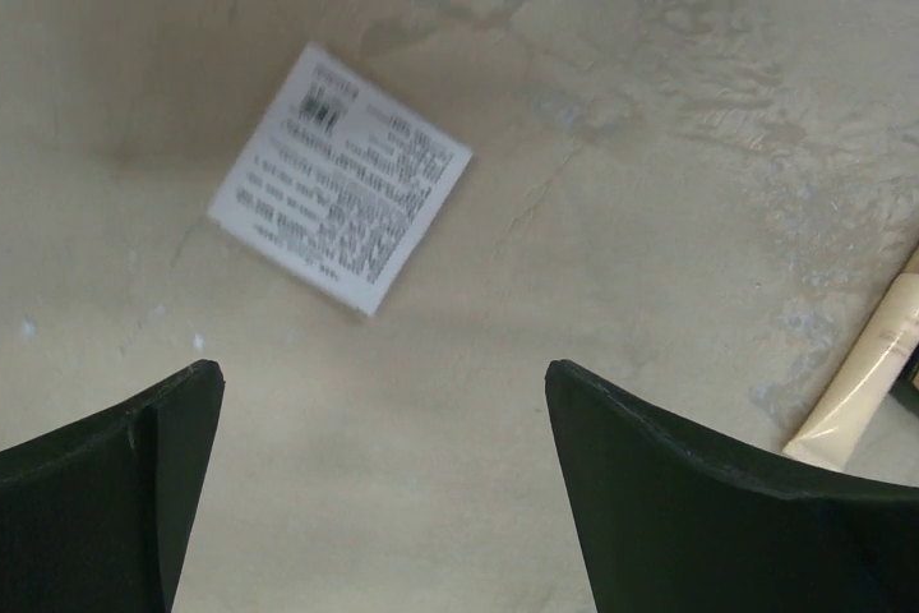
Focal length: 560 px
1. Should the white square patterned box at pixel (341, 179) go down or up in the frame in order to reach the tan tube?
Down
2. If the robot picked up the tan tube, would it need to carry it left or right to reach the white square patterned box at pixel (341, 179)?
Left
